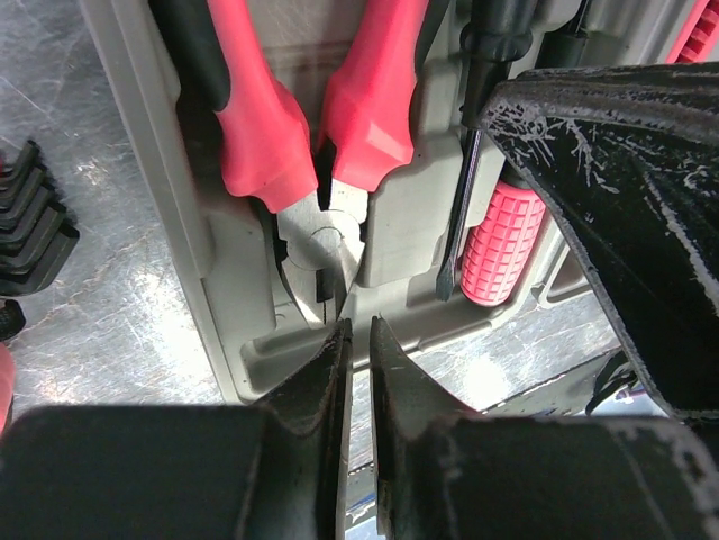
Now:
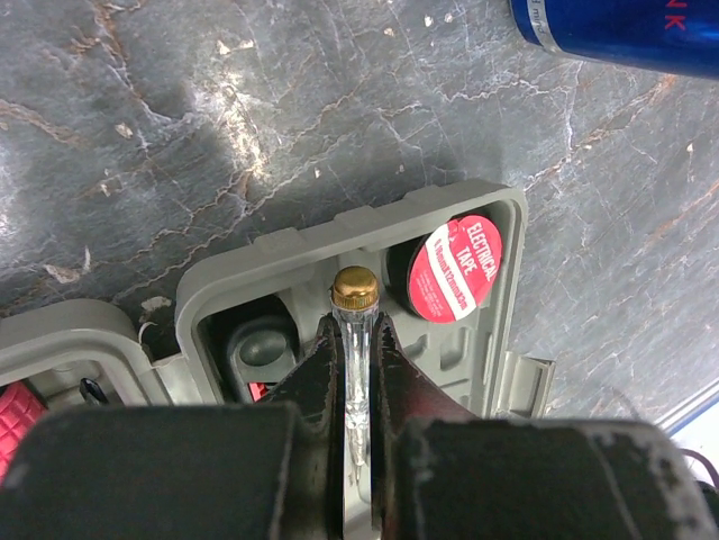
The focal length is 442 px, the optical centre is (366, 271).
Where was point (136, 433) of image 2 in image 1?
on the gripper
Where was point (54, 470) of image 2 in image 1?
on the gripper
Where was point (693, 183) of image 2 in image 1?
out of view
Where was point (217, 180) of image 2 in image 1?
out of view
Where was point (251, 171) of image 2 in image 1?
out of view
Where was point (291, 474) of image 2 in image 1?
on the gripper
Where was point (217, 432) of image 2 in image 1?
on the gripper
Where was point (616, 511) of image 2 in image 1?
on the gripper
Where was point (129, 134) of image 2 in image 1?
out of view
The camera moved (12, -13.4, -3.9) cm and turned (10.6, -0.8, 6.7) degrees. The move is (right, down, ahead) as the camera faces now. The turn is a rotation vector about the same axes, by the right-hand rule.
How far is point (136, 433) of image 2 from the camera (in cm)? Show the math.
In image 1: it moves with the camera, so can't triangulate
Depth by eye ≈ 3.2 cm
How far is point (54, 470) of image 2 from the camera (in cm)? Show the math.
In image 1: it moves with the camera, so can't triangulate
Depth by eye ≈ 3.0 cm
